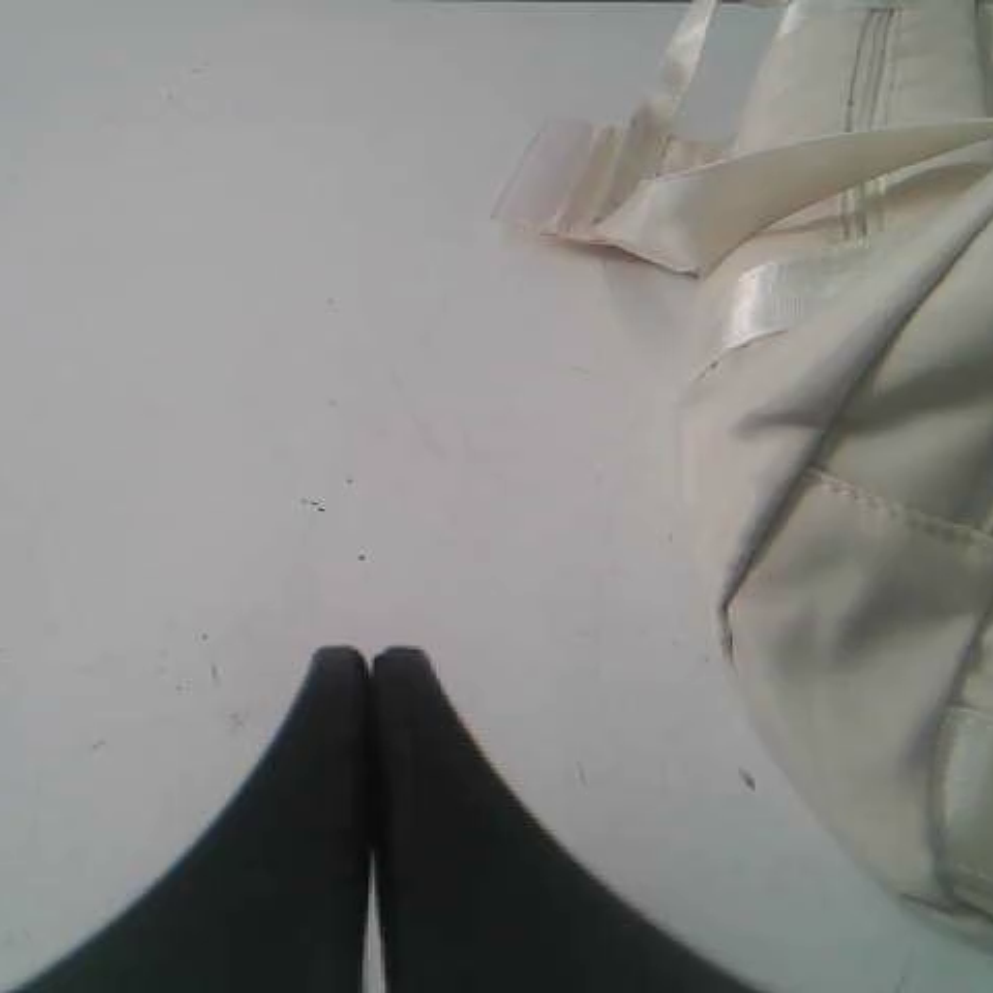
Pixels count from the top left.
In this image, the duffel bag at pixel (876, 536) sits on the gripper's right.
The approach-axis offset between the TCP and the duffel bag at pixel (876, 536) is 10.5 cm.
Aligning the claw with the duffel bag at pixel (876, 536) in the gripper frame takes 11.3 cm to the right and 2.6 cm down.
